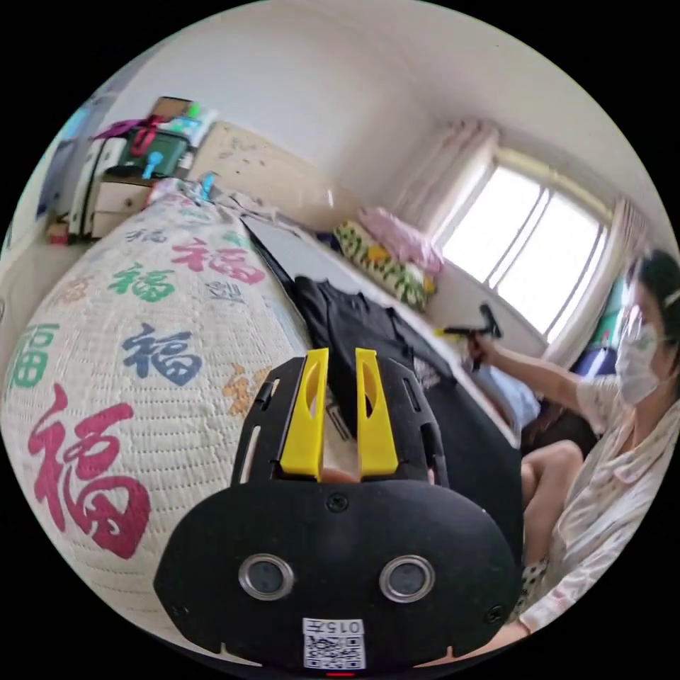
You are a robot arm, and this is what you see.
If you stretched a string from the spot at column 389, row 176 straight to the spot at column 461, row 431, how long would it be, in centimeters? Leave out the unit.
305.9
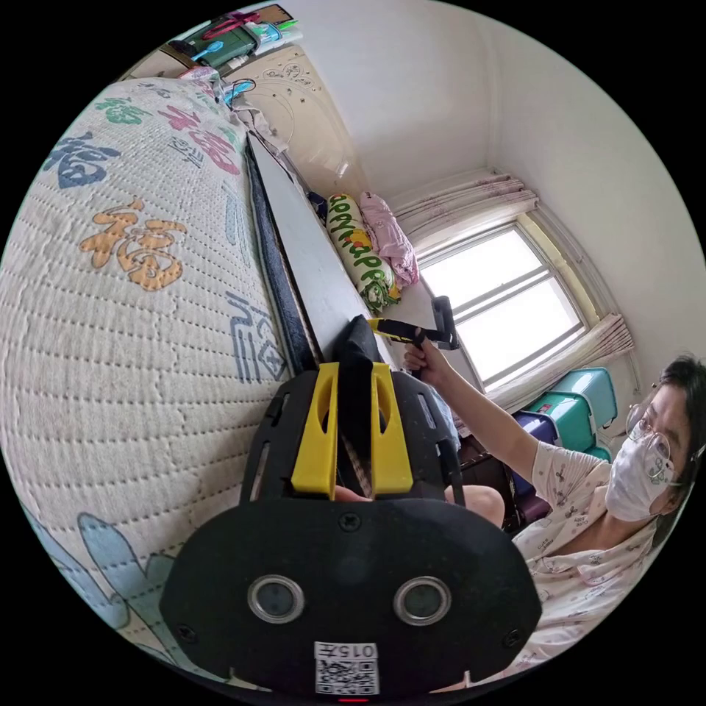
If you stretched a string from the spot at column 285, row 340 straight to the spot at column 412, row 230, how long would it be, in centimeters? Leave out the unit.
247.3
